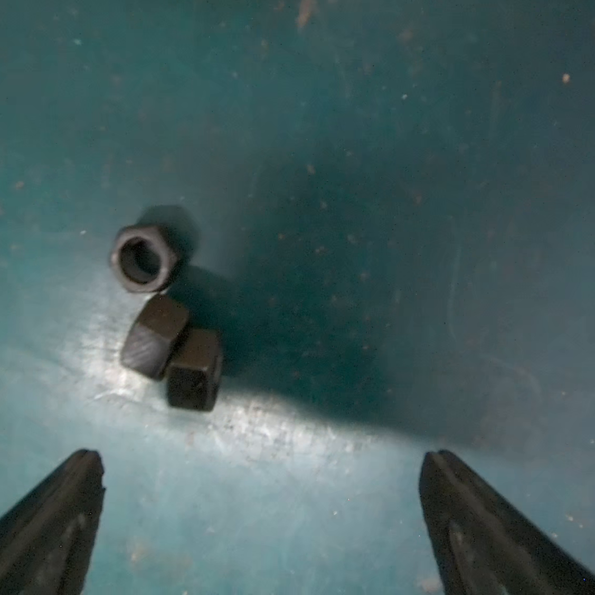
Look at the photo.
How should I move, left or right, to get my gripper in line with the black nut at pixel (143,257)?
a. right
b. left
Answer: b
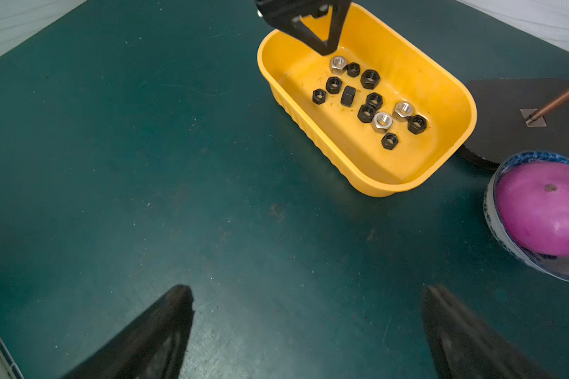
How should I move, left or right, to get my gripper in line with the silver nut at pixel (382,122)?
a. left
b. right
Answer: b
